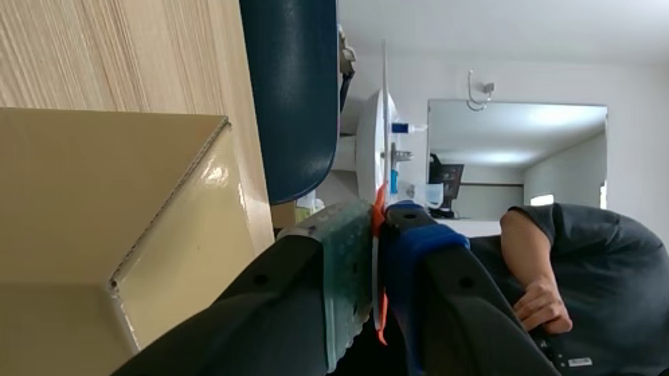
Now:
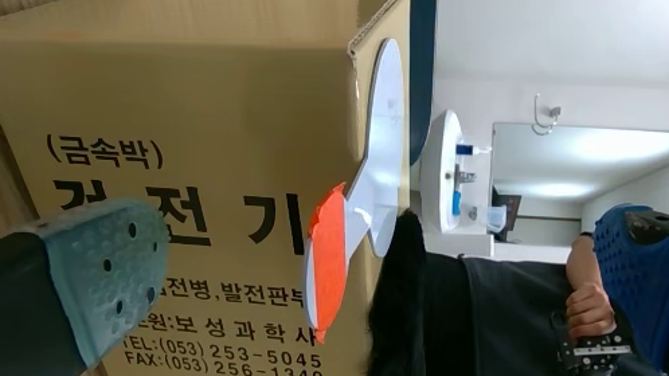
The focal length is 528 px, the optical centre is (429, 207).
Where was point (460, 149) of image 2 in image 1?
[395, 128]
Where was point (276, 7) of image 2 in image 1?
[67, 190]
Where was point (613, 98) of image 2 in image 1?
[544, 73]
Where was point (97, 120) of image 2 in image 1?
out of view
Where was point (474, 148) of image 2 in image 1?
[410, 126]
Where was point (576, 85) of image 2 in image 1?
[509, 60]
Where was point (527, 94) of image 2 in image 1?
[460, 70]
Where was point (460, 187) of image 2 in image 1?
[396, 165]
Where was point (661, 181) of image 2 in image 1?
[595, 149]
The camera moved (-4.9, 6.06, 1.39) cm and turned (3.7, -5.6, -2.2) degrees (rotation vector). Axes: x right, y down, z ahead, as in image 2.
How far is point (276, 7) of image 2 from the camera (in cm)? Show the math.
Match in image 1: (67, 190)
Lens distortion: too large to triangulate
Depth by eye ≈ 15.5 cm
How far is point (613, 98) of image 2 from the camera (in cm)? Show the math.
Match in image 1: (544, 73)
Lens distortion: small
Without the rotation = (544, 73) rotated by (-3.7, 5.6, 2.2) degrees = (602, 111)
Disparity in y = 111 - 98 = 13 px
Pixels from centre = 111 - 207 = -96 px
Depth = (focal length · move down - pixels from centre · move ahead) / disparity = (528 · 6.06 - (-96) · 1.39) / 13 = (3199.68 - (-133.44)) / 13 = 3333.12 / 13 = 256.4 cm
